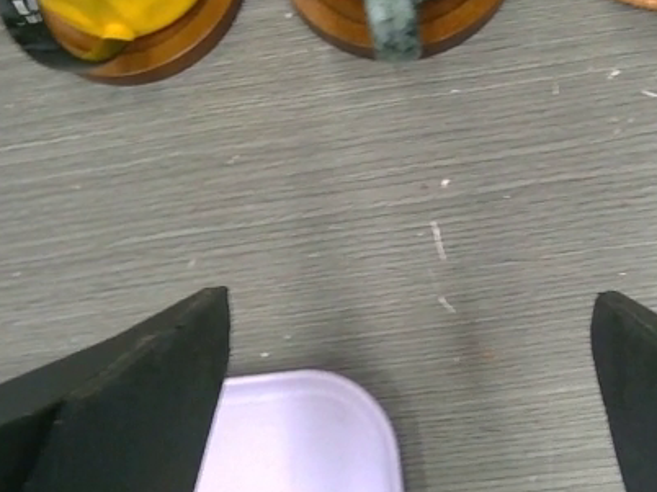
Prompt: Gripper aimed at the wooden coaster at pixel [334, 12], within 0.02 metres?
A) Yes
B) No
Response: B

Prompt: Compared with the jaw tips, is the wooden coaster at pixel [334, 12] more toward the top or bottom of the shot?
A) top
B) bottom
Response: A

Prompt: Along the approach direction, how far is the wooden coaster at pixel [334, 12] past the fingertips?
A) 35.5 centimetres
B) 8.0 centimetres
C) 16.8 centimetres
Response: C

